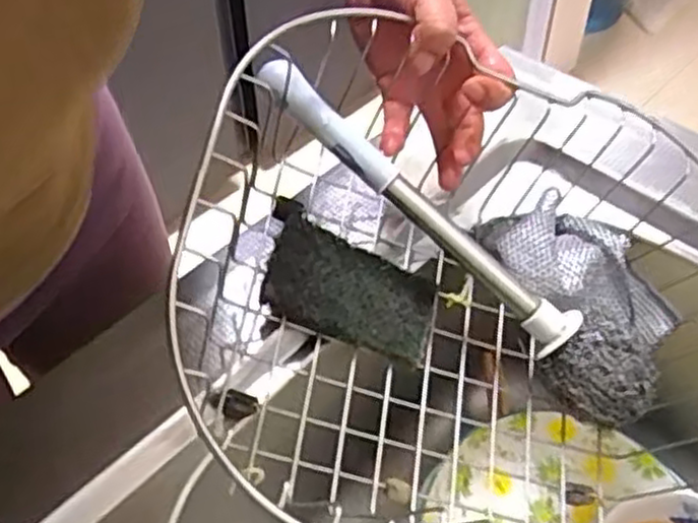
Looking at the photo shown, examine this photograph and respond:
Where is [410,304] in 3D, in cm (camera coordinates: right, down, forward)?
(3.6, 2.5, 46.1)

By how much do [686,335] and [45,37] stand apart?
0.459 metres

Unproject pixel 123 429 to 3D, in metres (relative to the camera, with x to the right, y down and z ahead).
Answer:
(-0.120, 0.089, 0.418)

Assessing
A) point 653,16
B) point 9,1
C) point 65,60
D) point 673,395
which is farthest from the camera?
point 653,16

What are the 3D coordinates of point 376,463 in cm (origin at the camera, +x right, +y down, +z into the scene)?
(1.5, 10.9, 42.2)

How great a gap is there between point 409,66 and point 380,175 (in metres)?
0.066

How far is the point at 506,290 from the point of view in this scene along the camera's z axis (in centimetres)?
44.4

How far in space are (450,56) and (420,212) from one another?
0.300ft

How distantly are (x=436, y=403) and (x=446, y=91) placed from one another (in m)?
0.187

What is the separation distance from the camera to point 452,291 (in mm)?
495

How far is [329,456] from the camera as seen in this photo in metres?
0.410

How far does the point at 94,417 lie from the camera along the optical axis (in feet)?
1.393

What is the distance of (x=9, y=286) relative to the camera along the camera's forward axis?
44.9 centimetres

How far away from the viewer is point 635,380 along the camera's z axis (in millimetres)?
428

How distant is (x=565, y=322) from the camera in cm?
44.1

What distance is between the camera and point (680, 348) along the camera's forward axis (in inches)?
22.23

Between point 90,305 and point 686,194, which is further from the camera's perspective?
point 90,305

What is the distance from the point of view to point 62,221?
0.461 meters

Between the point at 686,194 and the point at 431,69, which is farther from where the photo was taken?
the point at 686,194

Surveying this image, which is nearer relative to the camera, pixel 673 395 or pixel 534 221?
pixel 534 221

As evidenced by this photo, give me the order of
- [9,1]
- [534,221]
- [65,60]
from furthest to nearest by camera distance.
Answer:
[534,221]
[65,60]
[9,1]

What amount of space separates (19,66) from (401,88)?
0.258 m

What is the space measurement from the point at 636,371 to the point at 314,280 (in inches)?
7.26
